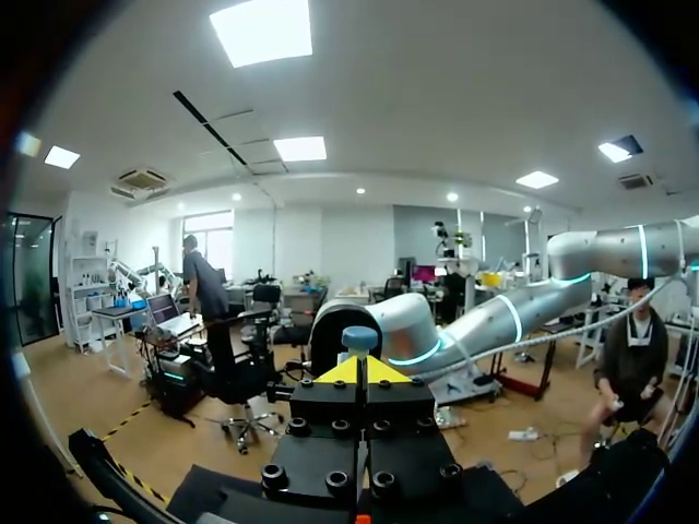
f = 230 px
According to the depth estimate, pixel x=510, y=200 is 396 cm from the camera.
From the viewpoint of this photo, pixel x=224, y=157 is 237 cm away.
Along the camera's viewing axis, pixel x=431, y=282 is 496 cm out.
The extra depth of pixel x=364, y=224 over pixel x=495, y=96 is 368 cm.
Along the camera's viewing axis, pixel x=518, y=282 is 388 cm out.
